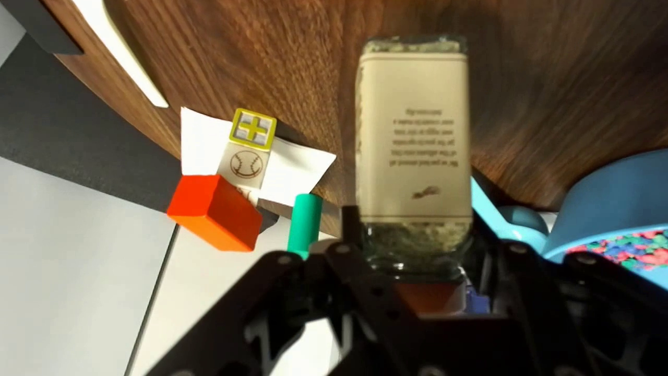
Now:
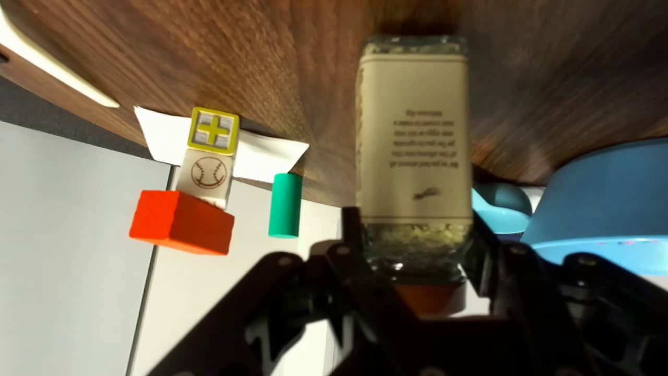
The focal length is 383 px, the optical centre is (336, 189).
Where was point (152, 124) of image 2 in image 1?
[194, 127]
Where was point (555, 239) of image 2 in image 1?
[577, 239]
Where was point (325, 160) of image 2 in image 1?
[348, 176]
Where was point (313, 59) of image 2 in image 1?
[356, 53]
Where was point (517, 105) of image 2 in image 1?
[535, 107]
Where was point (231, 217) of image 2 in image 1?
[259, 215]
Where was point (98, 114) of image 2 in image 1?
[145, 118]
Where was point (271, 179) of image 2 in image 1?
[292, 202]
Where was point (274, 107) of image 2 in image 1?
[311, 109]
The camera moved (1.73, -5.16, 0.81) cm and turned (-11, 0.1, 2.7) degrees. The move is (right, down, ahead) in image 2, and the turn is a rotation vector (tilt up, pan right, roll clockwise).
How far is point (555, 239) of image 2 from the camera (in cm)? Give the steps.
Match in image 1: (577, 239)
Lens distortion: small
With the camera's turn undone = (577, 239) rotated by (11, -0.1, -2.7) degrees = (576, 154)
Parallax in y = 154 - 239 = -85 px
Pixels from centre = 154 - 189 = -35 px
Depth = (focal length · move down - pixels from centre · move ahead) / parallax = (383 · (-5.16) - (-35) · 0.81) / (-85) = (-1976.28 - (-28.35)) / (-85) = -1947.93 / (-85) = 22.9 cm
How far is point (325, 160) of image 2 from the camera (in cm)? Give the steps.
Match in image 1: (348, 176)
Lens distortion: small
With the camera's turn undone = (348, 176) rotated by (11, -0.1, -2.7) degrees = (345, 100)
Parallax in y = 100 - 160 = -60 px
Pixels from centre = 100 - 189 = -89 px
Depth = (focal length · move down - pixels from centre · move ahead) / parallax = (383 · (-5.16) - (-89) · 0.81) / (-60) = (-1976.28 - (-72.09)) / (-60) = -1904.19 / (-60) = 31.7 cm
